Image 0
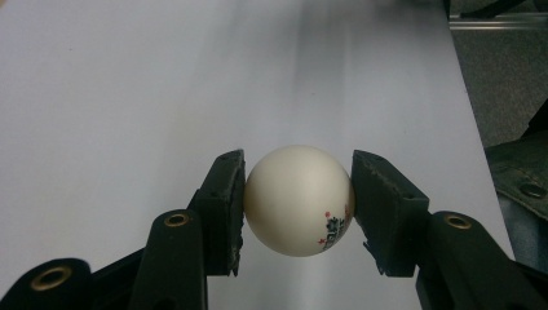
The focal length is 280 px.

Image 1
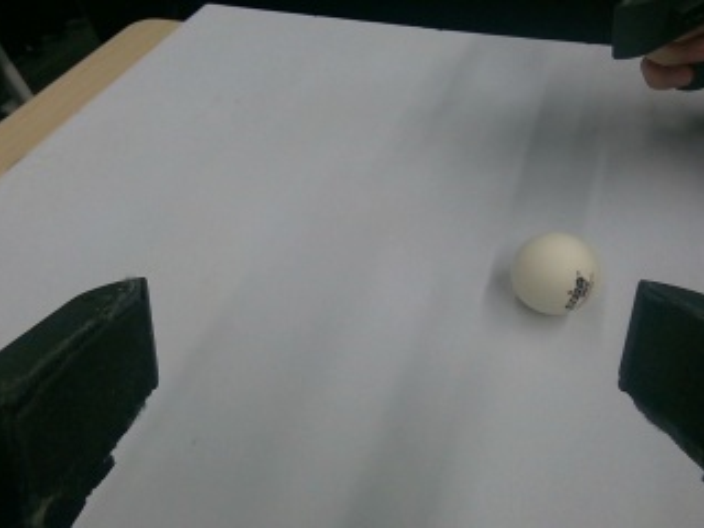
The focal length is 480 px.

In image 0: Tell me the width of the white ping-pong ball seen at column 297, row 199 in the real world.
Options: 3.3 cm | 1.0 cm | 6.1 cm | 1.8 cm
3.3 cm
